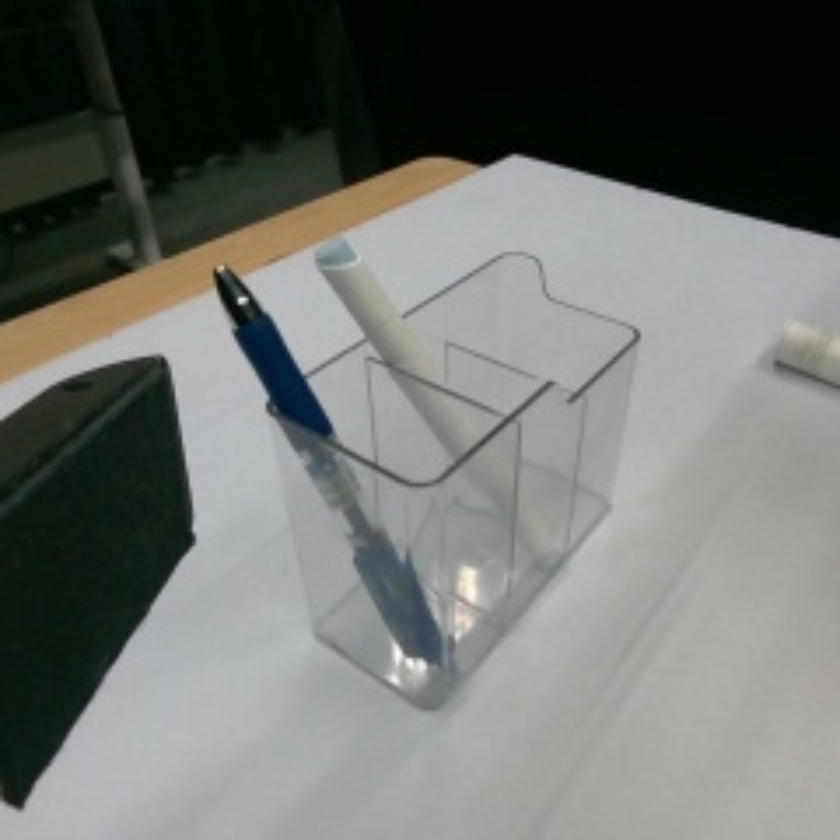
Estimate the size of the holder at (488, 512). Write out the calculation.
Actual size ~ 14.8 cm
Edge pixels: (311, 614), (565, 306)
Size in pixels = sqrt((565 - 311)**2 + (614 - 306)**2) = 399 px
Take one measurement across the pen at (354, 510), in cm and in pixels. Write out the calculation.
Actual size ~ 13.2 cm
Edge pixels: (229, 270), (432, 661)
Size in pixels = sqrt((432 - 229)**2 + (661 - 270)**2) = 441 px
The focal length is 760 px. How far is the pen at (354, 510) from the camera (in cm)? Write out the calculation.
Depth = focal length * actual size / size in pixels = 760 * 13.2 / 441 = 22.7 cm
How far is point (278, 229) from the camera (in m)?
0.60
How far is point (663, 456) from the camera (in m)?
0.36
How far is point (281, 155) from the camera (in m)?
2.70
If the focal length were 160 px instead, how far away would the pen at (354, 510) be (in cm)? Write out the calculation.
Depth = focal length * actual size / size in pixels = 160 * 13.2 / 441 = 4.8 cm
